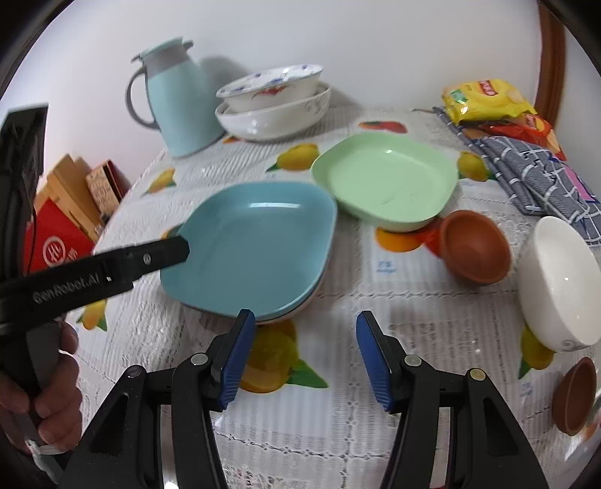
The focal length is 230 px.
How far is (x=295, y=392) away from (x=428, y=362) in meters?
0.095

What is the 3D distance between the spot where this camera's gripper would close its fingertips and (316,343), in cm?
3.8

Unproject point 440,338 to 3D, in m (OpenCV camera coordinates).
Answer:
(0.100, 0.060, 0.142)

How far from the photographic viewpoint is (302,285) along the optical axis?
17.1 centimetres

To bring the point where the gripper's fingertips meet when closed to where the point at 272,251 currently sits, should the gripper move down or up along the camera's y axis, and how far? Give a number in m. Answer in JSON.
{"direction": "up", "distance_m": 0.041}

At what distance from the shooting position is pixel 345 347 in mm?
152

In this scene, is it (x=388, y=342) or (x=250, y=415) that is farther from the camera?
(x=250, y=415)

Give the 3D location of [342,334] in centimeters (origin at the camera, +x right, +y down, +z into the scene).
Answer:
(2.7, 5.5, 15.8)

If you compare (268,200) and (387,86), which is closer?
(268,200)

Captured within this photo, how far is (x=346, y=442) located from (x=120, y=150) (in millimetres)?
829

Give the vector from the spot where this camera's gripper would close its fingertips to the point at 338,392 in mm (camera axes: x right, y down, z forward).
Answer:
(21, 54, 5)

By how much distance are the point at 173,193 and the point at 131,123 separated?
0.407 meters

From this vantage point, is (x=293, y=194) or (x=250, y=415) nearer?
(x=250, y=415)

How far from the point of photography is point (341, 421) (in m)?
0.122

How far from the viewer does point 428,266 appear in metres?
0.177

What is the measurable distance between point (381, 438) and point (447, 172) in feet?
0.869

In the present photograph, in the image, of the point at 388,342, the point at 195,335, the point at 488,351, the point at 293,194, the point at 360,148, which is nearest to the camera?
the point at 388,342

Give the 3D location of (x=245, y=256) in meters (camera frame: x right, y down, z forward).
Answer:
(-0.052, 0.000, 0.200)

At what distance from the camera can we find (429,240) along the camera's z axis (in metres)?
0.190

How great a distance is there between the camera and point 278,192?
0.720 feet

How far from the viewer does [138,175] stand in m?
0.560

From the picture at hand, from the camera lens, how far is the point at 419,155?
0.246 m

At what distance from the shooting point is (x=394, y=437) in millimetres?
108

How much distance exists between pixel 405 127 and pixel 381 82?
0.145 metres

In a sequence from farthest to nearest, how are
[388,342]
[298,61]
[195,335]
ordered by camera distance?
[298,61] → [195,335] → [388,342]

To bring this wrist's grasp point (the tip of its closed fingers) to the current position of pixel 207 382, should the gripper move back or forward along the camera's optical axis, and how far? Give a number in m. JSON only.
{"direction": "back", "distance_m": 0.067}

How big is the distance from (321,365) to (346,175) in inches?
8.07
